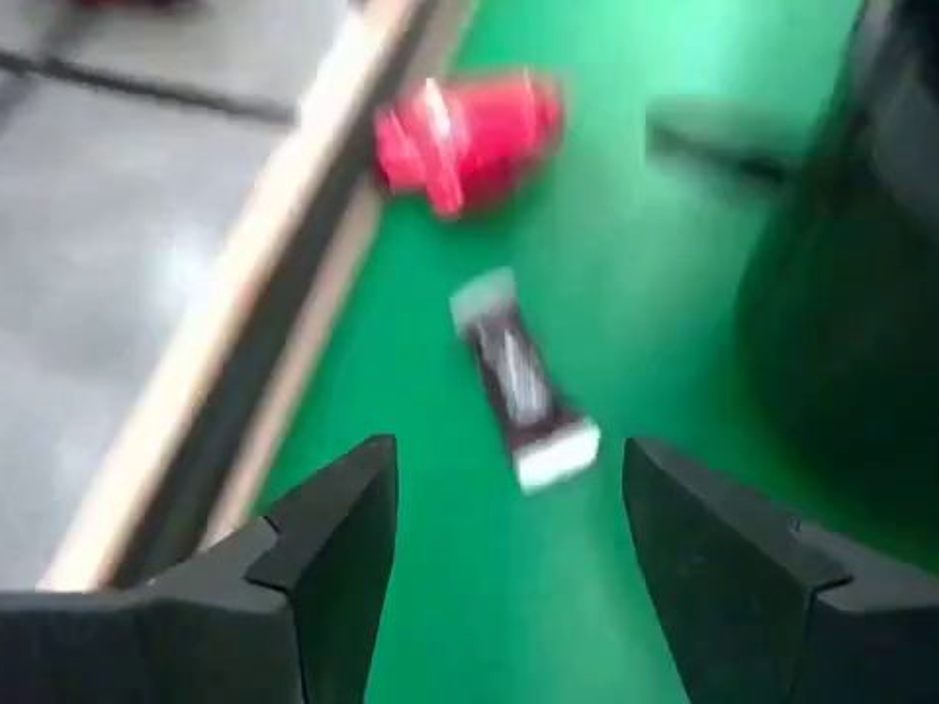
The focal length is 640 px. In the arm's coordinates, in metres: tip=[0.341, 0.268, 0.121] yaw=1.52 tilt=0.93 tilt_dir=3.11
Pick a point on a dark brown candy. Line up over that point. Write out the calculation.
Dark brown candy: pixel (521, 384)
Where the gripper would land: (502, 614)
Gap right in the picture ≈ 0.010 m
Gap up in the picture ≈ 0.082 m
Picture right, in the arm's axes = (cos(yaw), sin(yaw)) = (cos(1.52), sin(1.52)) = (0.051, 0.999)
Picture up, in the arm's axes = (-sin(yaw), cos(yaw)) = (-0.999, 0.051)
Move = gap right × picture right + gap up × picture up = 0.010 × (0.051, 0.999) + 0.082 × (-0.999, 0.051) = (-0.081, 0.014) m
Target = tip + move = (0.341, 0.268) + (-0.081, 0.014) = (0.260, 0.282) m
Distance to move = √((-0.081)² + 0.014²) = 0.082 m
Already lined up (within 0.02 m)? 0.082 ≥ 0.02, so no
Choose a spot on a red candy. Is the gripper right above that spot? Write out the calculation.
Red candy: pixel (462, 133)
Where the gripper would land: (502, 614)
Gap right in the picture ≈ -0.012 m
Gap up in the picture ≈ 0.197 m
Picture right, in the arm's axes = (cos(yaw), sin(yaw)) = (cos(1.52), sin(1.52)) = (0.051, 0.999)
Picture up, in the arm's axes = (-sin(yaw), cos(yaw)) = (-0.999, 0.051)
Move = gap right × picture right + gap up × picture up = -0.012 × (0.051, 0.999) + 0.197 × (-0.999, 0.051) = (-0.197, -0.002) m
Target = tip + move = (0.341, 0.268) + (-0.197, -0.002) = (0.144, 0.266) m
Distance to move = √((-0.197)² + (-0.002)²) = 0.197 m
Lined up (within 0.02 m)? 0.197 ≥ 0.02, so no
